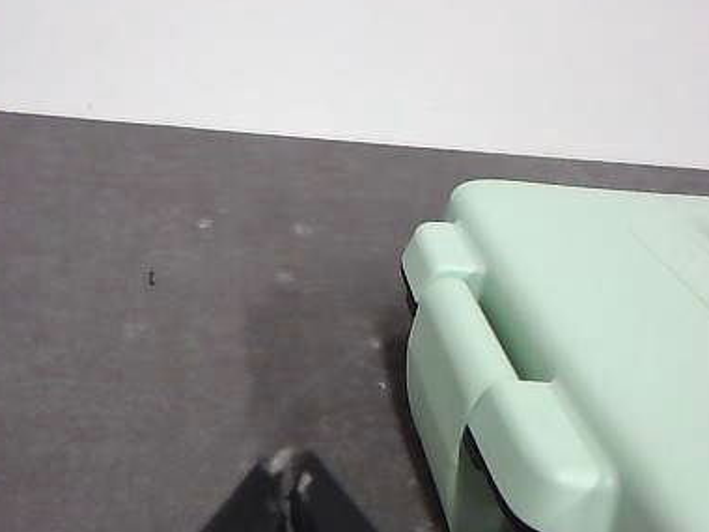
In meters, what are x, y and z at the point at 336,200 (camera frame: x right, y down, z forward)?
(-0.013, -0.047, 0.605)

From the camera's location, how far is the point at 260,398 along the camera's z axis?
1.236ft

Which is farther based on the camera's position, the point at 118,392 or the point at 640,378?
the point at 118,392

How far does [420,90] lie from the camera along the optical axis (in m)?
0.728

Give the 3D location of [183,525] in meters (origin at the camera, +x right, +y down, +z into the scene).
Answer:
(-0.061, 0.094, 0.300)

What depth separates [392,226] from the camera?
577 millimetres

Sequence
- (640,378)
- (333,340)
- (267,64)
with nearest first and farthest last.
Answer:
(640,378) < (333,340) < (267,64)

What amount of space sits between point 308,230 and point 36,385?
23.3 centimetres

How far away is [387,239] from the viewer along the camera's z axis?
556 millimetres

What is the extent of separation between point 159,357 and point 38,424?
0.071 meters

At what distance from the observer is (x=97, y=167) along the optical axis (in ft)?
1.959

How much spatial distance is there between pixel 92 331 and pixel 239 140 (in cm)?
31.9

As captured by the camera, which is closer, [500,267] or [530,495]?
[530,495]

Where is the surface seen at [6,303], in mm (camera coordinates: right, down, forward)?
(-175, 19, 414)

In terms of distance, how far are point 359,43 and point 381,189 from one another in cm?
14.1

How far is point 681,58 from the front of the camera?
749 millimetres

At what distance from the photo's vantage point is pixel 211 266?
0.487 meters

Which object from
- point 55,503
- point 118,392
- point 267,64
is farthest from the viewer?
point 267,64

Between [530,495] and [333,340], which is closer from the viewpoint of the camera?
[530,495]

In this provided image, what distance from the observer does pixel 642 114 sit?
30.25 inches

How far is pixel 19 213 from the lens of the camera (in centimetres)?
51.1

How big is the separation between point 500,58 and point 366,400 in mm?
426

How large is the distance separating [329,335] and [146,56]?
351 mm
